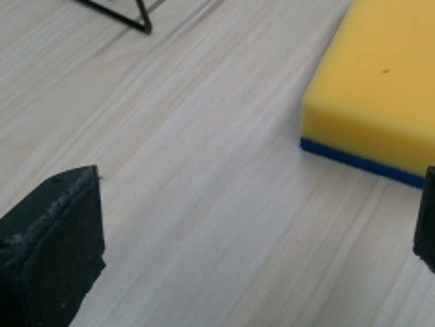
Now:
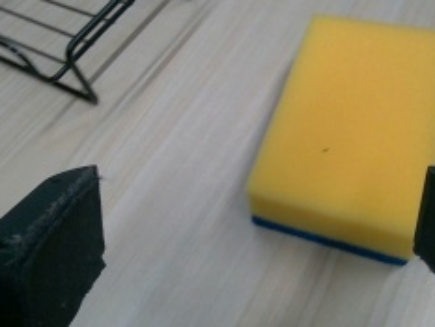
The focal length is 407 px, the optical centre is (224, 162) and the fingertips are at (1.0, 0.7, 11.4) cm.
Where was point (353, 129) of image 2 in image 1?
[414, 56]
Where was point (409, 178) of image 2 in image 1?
out of view
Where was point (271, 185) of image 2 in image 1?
[328, 100]
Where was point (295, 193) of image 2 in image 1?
[353, 108]
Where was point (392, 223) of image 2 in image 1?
out of view
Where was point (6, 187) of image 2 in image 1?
[56, 102]
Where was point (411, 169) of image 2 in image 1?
out of view
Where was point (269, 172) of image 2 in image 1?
[327, 88]
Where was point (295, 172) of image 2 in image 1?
[354, 89]
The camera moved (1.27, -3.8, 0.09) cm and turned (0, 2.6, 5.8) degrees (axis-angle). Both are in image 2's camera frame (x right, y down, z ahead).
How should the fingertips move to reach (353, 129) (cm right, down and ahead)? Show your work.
Same point in image 1: (414, 56)
Lens distortion: small
Corrected for the turn = (414, 56) rotated by (0, -2.6, -5.8) degrees = (381, 41)
Parallax in y = 41 - 129 = -88 px
Pixels from centre = 41 - 162 = -121 px
Depth = (focal length × move down - pixels from centre × move ahead) / parallax = (407 × (-3.8) - (-121) × 0.09) / (-88) = (-1546.6 - (-10.89)) / (-88) = -1535.71 / (-88) = 17.5 cm
Right of the camera = (x - centre x) × depth / focal length = (353 - 224) × 17.5 / 407 = 5.5 cm
Down from the camera = (y - centre y) × depth / focal length = (129 - 162) × 17.5 / 407 = -1.4 cm
From the fingertips = (right, down, depth) - fingertips = (5.5, -1.4, 17.5) - (1.0, 0.7, 11.4) = (4.5, -2.1, 6.1) cm
If I closed now, would that point be between the fingertips? no
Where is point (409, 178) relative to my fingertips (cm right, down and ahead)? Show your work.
Same point in image 1: out of view, so can't triangulate
Depth ≈ 15.6 cm
Right of the camera = (x - centre x) × depth / focal length = (409 - 224) × 15.6 / 407 = 7.1 cm
Down from the camera = (y - centre y) × depth / focal length = (178 - 162) × 15.6 / 407 = 0.6 cm
From the fingertips = (right, down, depth) - fingertips = (7.1, 0.6, 15.6) - (1.0, 0.7, 11.4) = (6.1, -0.1, 4.2) cm
If I closed now, would that point be between the fingertips? no
